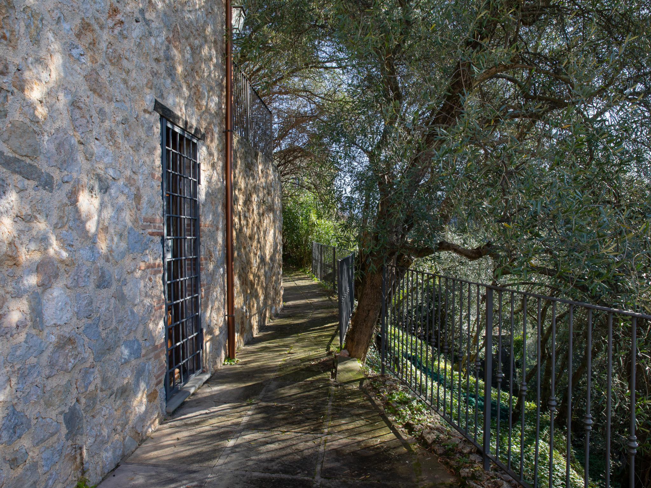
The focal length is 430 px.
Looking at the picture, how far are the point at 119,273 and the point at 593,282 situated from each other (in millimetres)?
3167

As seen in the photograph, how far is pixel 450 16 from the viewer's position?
3.78m

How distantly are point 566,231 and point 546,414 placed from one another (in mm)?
8464

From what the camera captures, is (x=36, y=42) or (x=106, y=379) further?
(x=106, y=379)

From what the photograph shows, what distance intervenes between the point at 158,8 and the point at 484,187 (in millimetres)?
3154

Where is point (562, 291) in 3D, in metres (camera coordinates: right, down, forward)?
(1.68, 0.34, 3.07)

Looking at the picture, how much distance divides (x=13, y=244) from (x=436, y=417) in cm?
371

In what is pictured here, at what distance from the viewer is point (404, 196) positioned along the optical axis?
389 cm

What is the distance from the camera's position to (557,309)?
20.7 feet

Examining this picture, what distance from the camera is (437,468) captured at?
3.12m

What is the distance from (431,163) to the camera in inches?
151

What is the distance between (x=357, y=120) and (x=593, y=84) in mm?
2206

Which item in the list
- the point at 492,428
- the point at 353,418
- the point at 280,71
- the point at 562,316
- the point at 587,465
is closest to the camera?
the point at 587,465

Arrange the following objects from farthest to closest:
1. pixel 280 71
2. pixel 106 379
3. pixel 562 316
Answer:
pixel 280 71, pixel 562 316, pixel 106 379

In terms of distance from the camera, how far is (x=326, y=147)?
198 inches

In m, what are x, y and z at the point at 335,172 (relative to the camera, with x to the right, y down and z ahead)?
(0.11, -0.82, 4.97)

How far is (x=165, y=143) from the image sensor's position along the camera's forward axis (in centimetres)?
391

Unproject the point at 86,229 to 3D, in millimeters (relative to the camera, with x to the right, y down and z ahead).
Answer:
(-1508, -92, 2739)

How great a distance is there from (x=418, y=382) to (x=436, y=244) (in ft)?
9.37

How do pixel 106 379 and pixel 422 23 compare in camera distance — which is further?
pixel 422 23

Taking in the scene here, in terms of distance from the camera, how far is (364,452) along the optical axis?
3341 millimetres

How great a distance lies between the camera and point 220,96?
18.2 ft

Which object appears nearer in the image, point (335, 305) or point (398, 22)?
point (398, 22)
